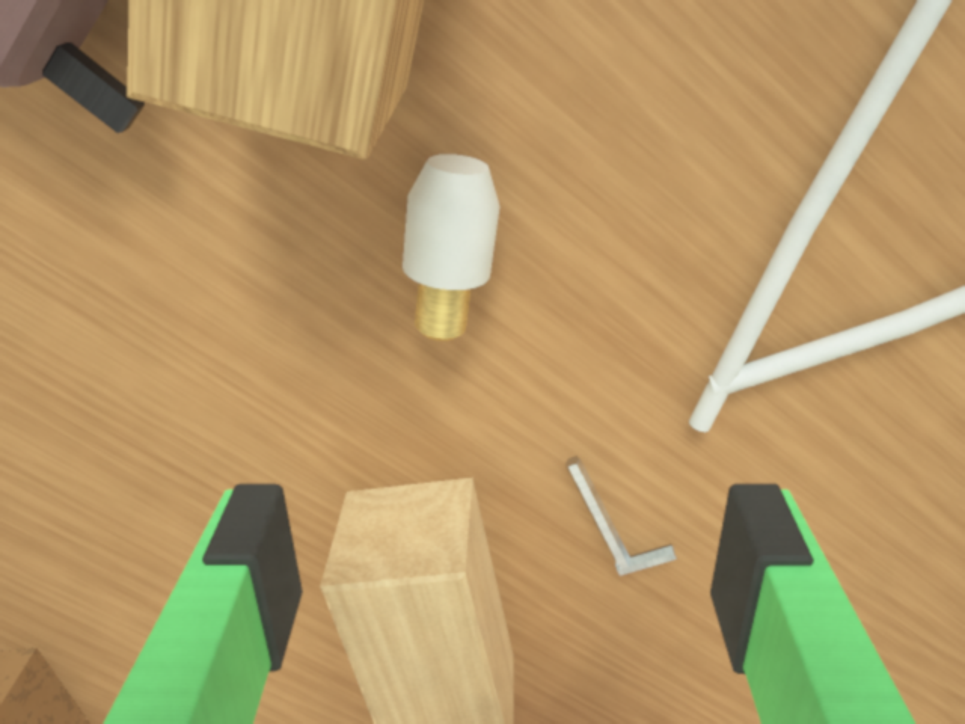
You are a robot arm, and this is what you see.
Could you work out how far sideways the hand has to go to line up with the block at column 421, row 605? -> 17 millimeters left
Which way should you move, and how far in each direction, so you point directly at point column 576, row 269? -> 15 millimeters right and 18 millimeters up
Estimate how much forward motion is left before the fingertips come level with the hex key. -> Roughly 58 millimeters
In the image from the wrist camera, what shift lines the gripper up on point column 825, row 181? -> 59 millimeters right and 38 millimeters up
